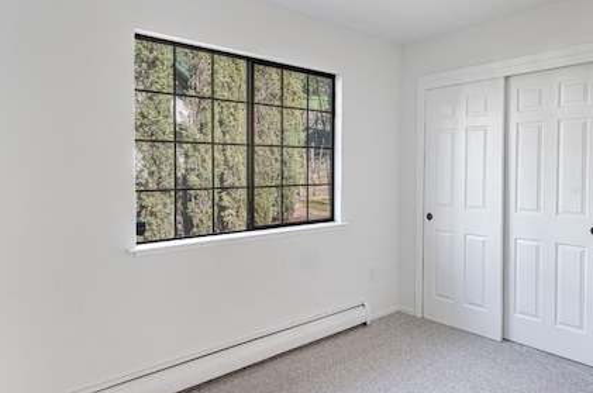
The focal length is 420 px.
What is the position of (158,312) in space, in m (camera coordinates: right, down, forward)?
(-0.79, 0.67, 2.69)

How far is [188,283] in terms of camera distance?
110 inches

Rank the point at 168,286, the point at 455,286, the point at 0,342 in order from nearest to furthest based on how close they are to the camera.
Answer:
the point at 0,342 → the point at 168,286 → the point at 455,286

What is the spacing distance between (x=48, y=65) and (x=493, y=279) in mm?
3258

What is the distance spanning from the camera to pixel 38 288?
2332 millimetres

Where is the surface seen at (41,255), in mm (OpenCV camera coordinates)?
(-1239, 280, 2330)

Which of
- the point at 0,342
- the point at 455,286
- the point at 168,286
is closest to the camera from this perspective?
the point at 0,342

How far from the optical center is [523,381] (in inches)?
103

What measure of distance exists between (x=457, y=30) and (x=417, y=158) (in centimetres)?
117

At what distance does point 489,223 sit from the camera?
325 centimetres

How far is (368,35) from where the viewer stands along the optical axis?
3593mm

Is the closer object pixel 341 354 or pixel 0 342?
pixel 0 342

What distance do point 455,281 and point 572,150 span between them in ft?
4.76

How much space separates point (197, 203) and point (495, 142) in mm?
2280

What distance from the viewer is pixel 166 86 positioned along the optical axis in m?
2.72

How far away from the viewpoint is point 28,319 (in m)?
2.32

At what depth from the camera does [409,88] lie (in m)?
3.81

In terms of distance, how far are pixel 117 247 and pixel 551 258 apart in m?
2.86

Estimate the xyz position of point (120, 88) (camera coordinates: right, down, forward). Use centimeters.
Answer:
(-96, -61, 248)

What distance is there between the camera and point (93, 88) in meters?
2.40

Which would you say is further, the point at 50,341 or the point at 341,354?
the point at 341,354

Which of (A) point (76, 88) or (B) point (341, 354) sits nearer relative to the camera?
(A) point (76, 88)

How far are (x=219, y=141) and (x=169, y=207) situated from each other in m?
0.53
